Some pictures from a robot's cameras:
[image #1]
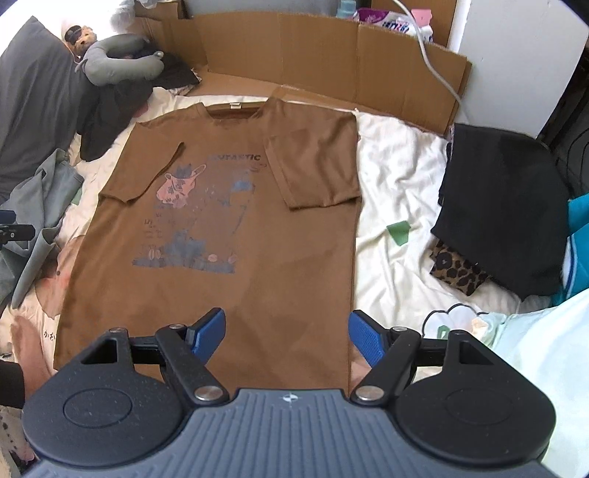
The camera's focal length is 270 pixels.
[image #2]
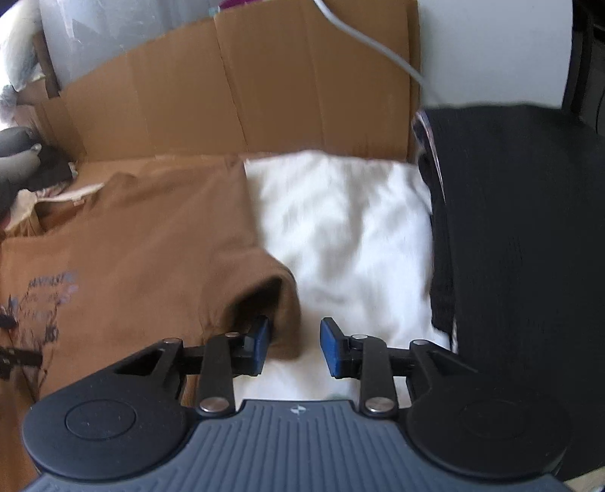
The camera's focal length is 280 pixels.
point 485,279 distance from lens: 9.0 centimeters
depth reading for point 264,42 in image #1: 55.9 centimeters
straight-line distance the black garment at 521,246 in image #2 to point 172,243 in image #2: 27.0 centimeters
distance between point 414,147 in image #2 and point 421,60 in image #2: 10.9 centimeters
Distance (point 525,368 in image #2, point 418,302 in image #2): 10.8 centimeters
